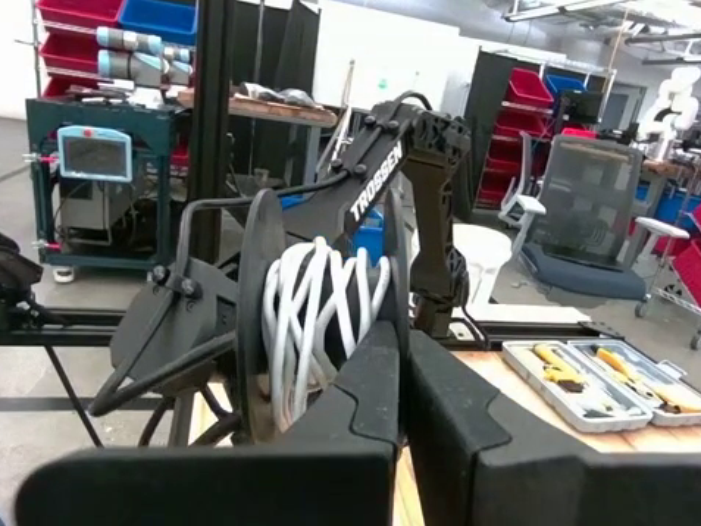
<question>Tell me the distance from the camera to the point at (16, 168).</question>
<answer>About 3.96 metres.</answer>
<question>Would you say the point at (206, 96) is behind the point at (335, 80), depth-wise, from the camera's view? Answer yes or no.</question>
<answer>No.</answer>
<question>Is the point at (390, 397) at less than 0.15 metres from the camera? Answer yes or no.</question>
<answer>Yes.</answer>
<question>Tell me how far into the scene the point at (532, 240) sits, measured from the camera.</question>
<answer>About 2.49 metres.</answer>
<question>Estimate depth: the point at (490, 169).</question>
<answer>About 4.81 metres.</answer>
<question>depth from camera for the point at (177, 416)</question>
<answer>About 0.54 metres.</answer>
